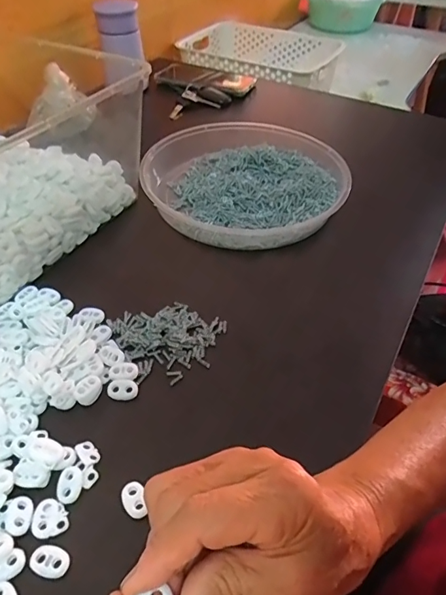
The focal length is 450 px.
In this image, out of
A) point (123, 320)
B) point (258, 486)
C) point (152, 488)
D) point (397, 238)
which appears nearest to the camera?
point (258, 486)

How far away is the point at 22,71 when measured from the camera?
63.0cm

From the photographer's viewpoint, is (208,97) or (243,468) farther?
(208,97)

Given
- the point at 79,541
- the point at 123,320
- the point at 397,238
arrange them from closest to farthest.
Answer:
the point at 79,541, the point at 123,320, the point at 397,238

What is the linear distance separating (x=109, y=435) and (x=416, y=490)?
0.200 metres

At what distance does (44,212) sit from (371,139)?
1.783 ft

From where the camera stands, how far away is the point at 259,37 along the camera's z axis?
3.404 ft

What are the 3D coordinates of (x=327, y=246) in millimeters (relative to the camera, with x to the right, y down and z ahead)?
(108, -53, 466)

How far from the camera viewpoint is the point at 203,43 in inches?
41.22

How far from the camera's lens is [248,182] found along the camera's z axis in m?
0.537

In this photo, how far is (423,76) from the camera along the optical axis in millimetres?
1403

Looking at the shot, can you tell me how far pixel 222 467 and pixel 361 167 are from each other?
0.662 meters

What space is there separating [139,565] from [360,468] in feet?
0.439

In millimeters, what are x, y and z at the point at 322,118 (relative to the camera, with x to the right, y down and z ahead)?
(170, -307, 776)

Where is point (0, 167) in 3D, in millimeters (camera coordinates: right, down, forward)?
(-238, -140, 486)

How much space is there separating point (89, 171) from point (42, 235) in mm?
123

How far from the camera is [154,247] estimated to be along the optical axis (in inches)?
18.51

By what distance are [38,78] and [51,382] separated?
19.89 inches

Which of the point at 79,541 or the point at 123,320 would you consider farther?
the point at 123,320

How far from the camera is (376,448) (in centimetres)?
27.5

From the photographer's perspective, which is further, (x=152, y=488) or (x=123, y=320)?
(x=123, y=320)

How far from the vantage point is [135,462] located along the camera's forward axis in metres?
0.310

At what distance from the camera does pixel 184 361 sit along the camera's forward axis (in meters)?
0.369
